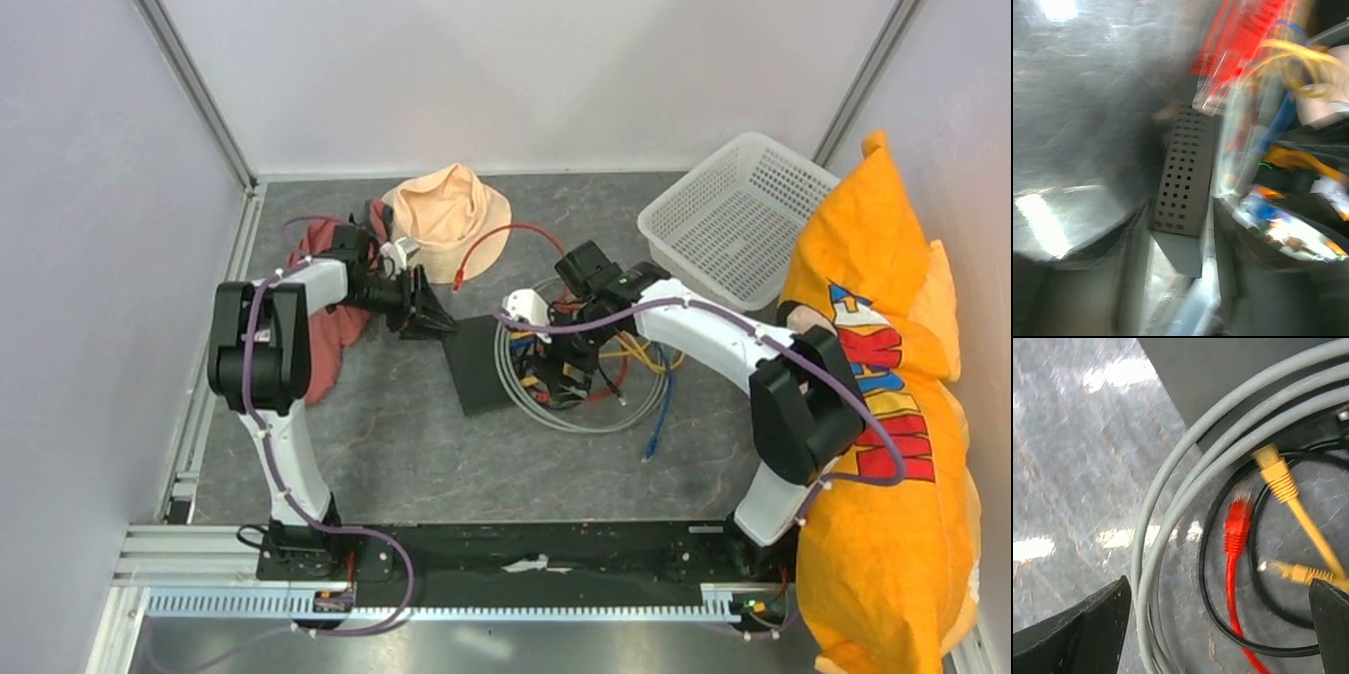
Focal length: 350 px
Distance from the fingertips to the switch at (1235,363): 11 cm.
